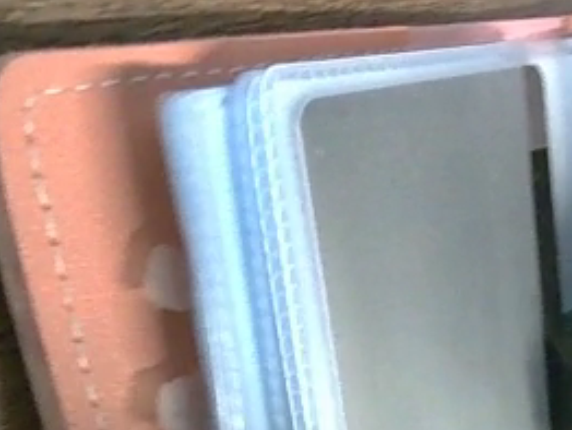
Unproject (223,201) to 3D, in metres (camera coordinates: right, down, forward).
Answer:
(-0.006, -0.001, 0.084)

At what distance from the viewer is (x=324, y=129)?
9.2 cm

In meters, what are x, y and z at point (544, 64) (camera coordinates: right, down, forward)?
(0.039, -0.022, 0.126)

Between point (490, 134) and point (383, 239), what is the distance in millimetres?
27

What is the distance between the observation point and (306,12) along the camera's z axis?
0.107 meters

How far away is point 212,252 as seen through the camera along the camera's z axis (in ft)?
0.272

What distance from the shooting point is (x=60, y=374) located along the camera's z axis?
0.077 m

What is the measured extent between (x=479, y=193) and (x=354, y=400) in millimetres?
35

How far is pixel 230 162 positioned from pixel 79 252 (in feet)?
0.054

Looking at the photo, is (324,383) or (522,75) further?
(522,75)

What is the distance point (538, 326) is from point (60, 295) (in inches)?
2.97

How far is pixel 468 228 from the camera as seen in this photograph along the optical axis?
0.367 feet

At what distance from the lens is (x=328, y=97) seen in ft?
0.303

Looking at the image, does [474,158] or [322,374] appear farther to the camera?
[474,158]

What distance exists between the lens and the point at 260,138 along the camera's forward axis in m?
0.084

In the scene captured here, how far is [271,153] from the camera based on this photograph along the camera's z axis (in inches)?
3.34

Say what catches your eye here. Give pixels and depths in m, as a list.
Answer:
- credit cards (424, 378): 0.105 m

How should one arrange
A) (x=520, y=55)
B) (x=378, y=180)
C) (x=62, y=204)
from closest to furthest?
1. (x=62, y=204)
2. (x=378, y=180)
3. (x=520, y=55)
